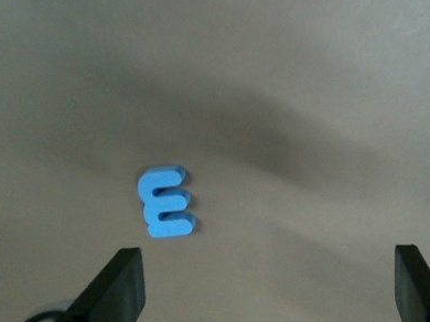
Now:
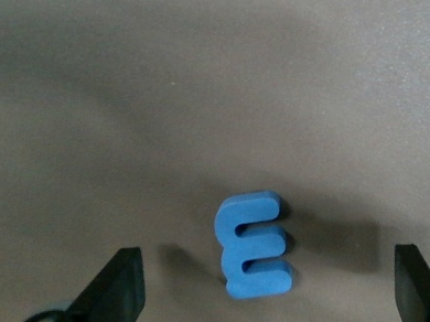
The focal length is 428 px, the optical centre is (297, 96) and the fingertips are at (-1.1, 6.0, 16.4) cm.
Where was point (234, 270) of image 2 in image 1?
[152, 219]
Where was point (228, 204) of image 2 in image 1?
[147, 174]
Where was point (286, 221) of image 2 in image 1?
[188, 185]
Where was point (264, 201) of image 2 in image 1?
[172, 173]
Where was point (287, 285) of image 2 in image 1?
[189, 229]
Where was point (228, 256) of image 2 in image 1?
[148, 209]
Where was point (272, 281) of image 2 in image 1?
[179, 227]
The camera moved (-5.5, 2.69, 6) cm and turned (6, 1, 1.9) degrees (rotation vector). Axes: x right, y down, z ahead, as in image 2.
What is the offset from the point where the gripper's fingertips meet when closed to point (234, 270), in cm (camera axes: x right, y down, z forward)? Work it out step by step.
Same point in image 1: (152, 219)
Lens distortion: small
Without the rotation = (152, 219) rotated by (-6, -1, -1.9) degrees = (143, 275)
Disparity in x = 143 − 234 = -91 px
Pixels from centre = 143 − 297 = -154 px
Depth = (focal length × move right − pixels from centre × move ahead) / disparity = (428 × (-5.5) − (-154) × 6) / (-91) = (-2354 − (-924)) / (-91) = -1430 / (-91) = 15.7 cm
Right of the camera = (x − centre x) × depth / focal length = (234 − 297) × 15.7 / 428 = -2.3 cm
Down from the camera = (y − centre y) × depth / focal length = (270 − 96) × 15.7 / 428 = 6.4 cm
From the fingertips = (right, down, depth) − fingertips = (-2.3, 6.4, 15.7) − (-1.1, 6.0, 16.4) = (-1.2, 0.4, -0.7) cm
Between the fingers? yes
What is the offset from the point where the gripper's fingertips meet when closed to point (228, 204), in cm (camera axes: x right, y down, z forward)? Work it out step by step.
Same point in image 1: (147, 174)
Lens distortion: small
Without the rotation = (147, 174) rotated by (-6, -1, -1.9) degrees = (138, 227)
Disparity in x = 138 − 228 = -90 px
Pixels from centre = 138 − 297 = -159 px
Depth = (focal length × move right − pixels from centre × move ahead) / disparity = (428 × (-5.5) − (-159) × 6) / (-90) = (-2354 − (-954)) / (-90) = -1400 / (-90) = 15.6 cm
Right of the camera = (x − centre x) × depth / focal length = (228 − 297) × 15.6 / 428 = -2.5 cm
Down from the camera = (y − centre y) × depth / focal length = (204 − 96) × 15.6 / 428 = 3.9 cm
From the fingertips = (right, down, depth) − fingertips = (-2.5, 3.9, 15.6) − (-1.1, 6.0, 16.4) = (-1.4, -2.1, -0.8) cm
Between the fingers? no
